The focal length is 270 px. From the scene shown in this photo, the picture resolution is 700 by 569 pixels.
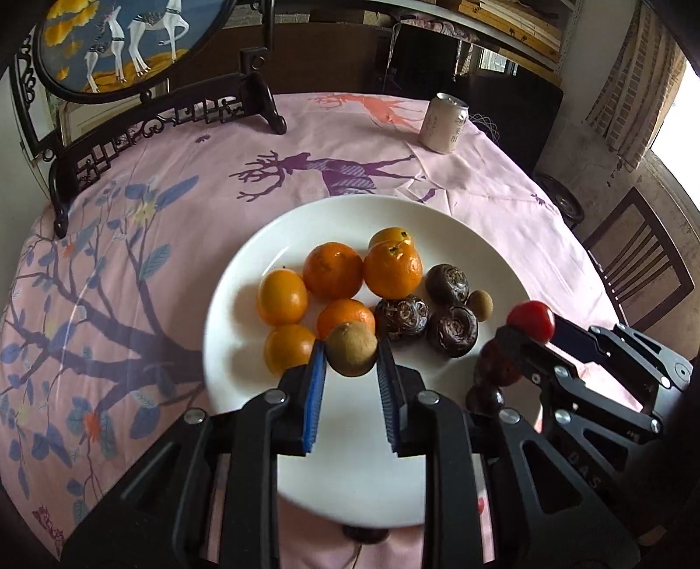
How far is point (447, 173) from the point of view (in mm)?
329

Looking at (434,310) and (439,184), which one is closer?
(434,310)

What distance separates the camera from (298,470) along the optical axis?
4.84 inches

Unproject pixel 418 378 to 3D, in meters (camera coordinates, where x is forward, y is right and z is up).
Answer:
(0.090, 0.025, -0.036)

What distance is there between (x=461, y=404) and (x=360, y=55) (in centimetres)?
109.5

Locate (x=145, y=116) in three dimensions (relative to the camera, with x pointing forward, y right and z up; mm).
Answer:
(247, -291, 229)

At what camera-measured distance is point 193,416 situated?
64mm

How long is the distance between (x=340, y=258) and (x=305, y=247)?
4.5cm

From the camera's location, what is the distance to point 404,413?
74 mm

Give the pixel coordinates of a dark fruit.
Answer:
(365,534)

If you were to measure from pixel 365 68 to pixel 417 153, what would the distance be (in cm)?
76.1

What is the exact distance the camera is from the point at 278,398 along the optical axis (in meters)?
0.078

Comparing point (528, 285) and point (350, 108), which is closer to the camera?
point (528, 285)

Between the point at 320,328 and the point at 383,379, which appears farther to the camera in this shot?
the point at 320,328

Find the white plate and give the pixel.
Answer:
[245, 272]

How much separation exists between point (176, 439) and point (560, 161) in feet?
5.614

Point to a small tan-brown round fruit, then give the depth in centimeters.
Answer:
[351,349], 11.0 centimeters

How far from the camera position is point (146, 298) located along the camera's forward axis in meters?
0.184

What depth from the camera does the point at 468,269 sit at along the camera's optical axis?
229 mm

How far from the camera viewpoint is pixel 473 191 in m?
0.310
